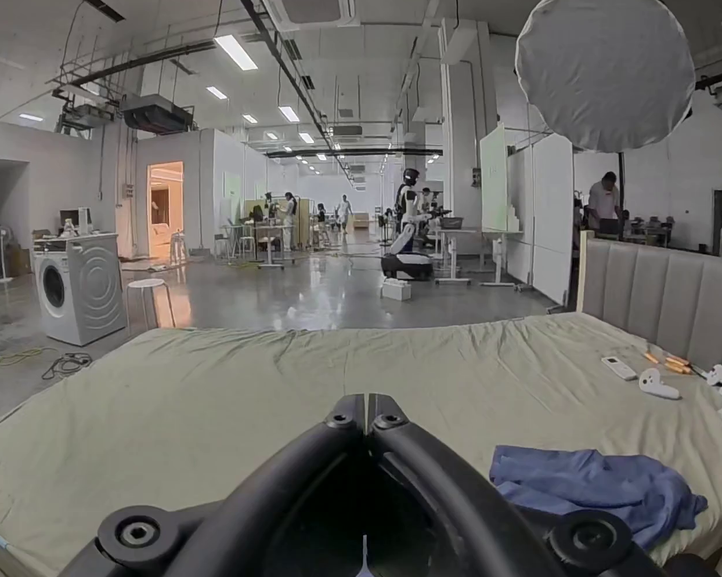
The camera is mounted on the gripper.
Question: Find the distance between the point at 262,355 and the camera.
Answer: About 106.5 cm

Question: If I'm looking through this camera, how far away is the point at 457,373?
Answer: About 92.2 cm

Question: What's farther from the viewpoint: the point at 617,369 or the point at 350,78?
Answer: The point at 350,78

